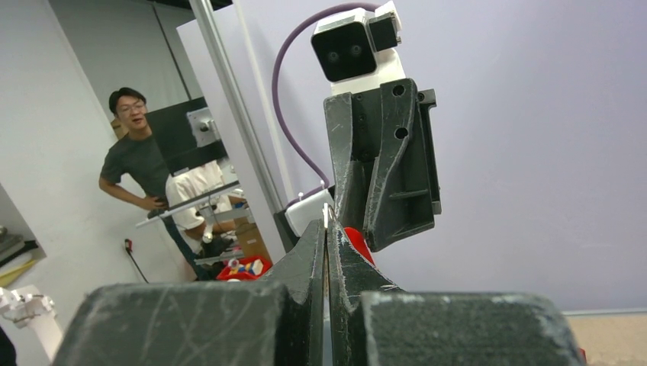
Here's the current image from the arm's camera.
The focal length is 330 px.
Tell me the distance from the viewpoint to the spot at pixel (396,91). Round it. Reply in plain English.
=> The distance from the camera to the spot at pixel (396,91) is 22 cm.
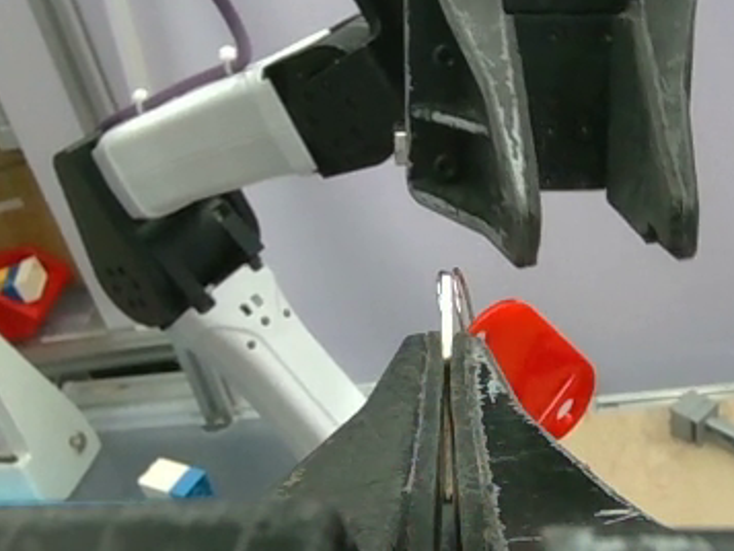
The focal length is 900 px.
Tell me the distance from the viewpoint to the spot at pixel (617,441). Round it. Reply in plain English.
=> The distance from the camera to the spot at pixel (617,441) is 80 cm.
